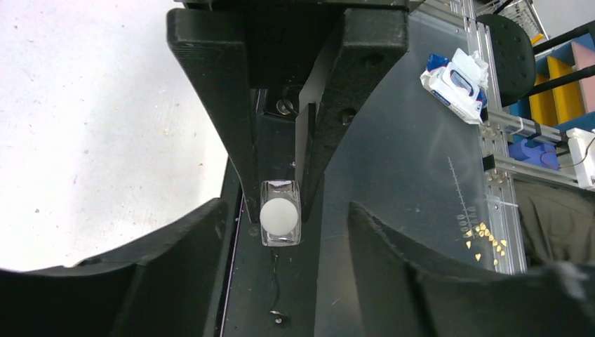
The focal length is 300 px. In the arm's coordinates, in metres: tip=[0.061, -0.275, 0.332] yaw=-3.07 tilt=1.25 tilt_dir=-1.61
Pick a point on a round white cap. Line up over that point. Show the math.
Round white cap: pixel (278, 210)
Where the gripper would land: (220, 255)
Error right in the picture ~ -0.010 m (measured in the arm's xy plane; from this camera angle, the point appears right of the landing spot)
Error up in the picture ~ -0.008 m (measured in the arm's xy plane; from this camera angle, the point appears above the landing spot)
Picture right, in the arm's axes = (cos(yaw), sin(yaw)) = (cos(-3.07), sin(-3.07)) = (-0.997, -0.072)
Picture up, in the arm's axes = (-sin(yaw), cos(yaw)) = (0.072, -0.997)
Move = error right * picture right + error up * picture up = -0.010 * (-0.997, -0.072) + (-0.008) * (0.072, -0.997) = (0.009, 0.009) m
New position = tip + move = (0.061, -0.275) + (0.009, 0.009) = (0.070, -0.266) m
Length of the move = sqrt(0.009**2 + 0.009**2) = 0.013 m
Lined up already (within 0.02 m)? 0.013 < 0.02, so yes
